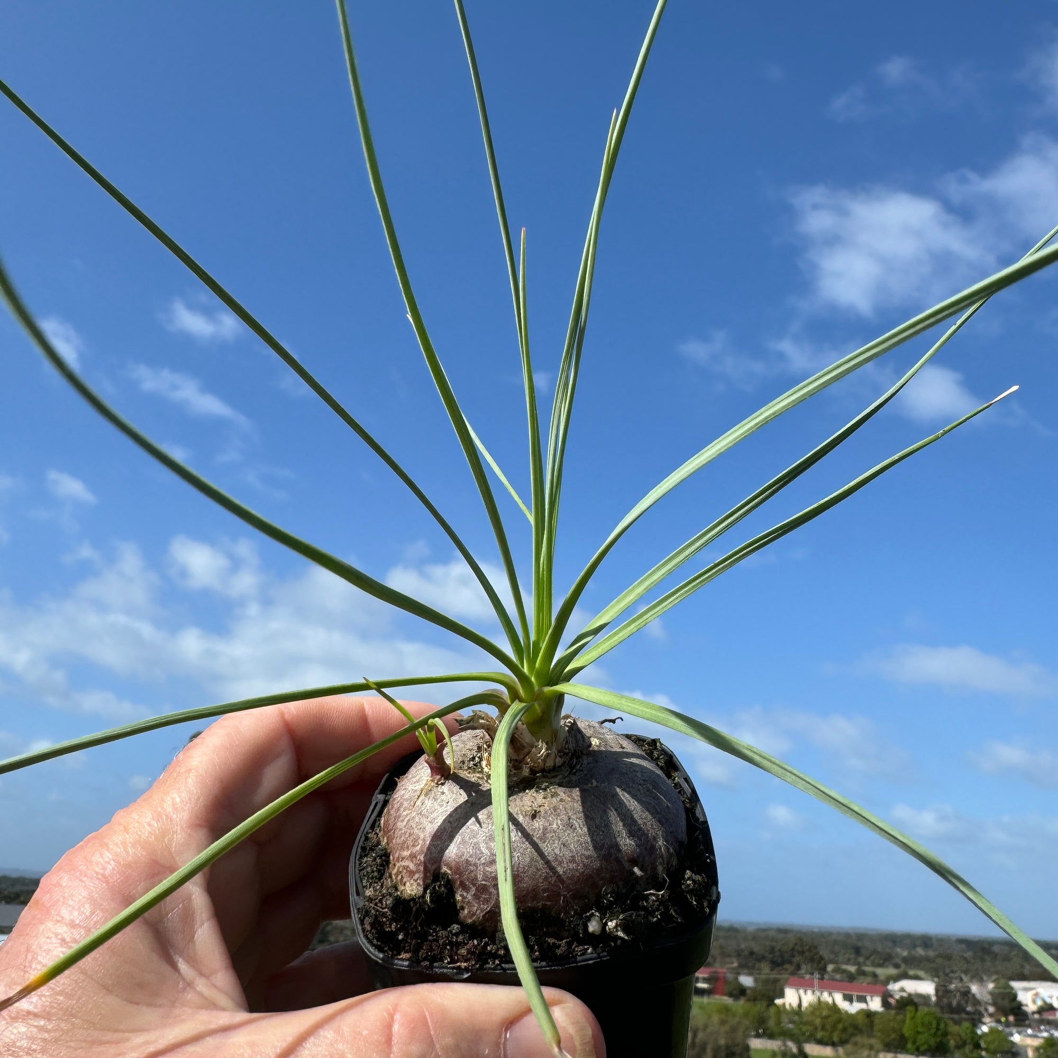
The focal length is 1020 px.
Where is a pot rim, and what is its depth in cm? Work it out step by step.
Location: (558, 964)
Endpoints: (349, 891), (717, 897)
Size in pixels = √((717 − 349)² + (897 − 891)²) = 368 px
True size ≈ 6.6 cm
Depth = focal length × true size ÷ size in pixels = 1020 × 6.6 ÷ 368 = 18.3 cm
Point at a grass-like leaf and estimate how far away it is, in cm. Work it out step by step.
Location: (750, 548)
Endpoints: (553, 675), (1013, 386)
Size in pixels = √((1013 − 553)² + (675 − 386)²) = 543 px
True size ≈ 10.0 cm
Depth = focal length × true size ÷ size in pixels = 1020 × 10.0 ÷ 543 = 18.8 cm
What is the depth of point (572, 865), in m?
0.18
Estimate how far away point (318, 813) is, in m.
0.26
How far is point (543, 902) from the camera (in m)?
0.18
